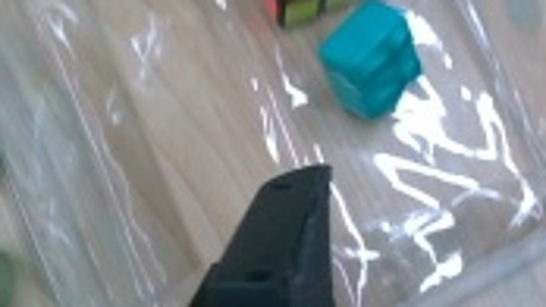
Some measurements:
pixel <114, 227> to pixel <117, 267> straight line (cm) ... 1.5
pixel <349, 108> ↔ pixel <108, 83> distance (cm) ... 9.1
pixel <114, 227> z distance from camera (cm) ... 25.9
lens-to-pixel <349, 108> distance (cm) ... 27.2
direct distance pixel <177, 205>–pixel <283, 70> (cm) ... 6.8
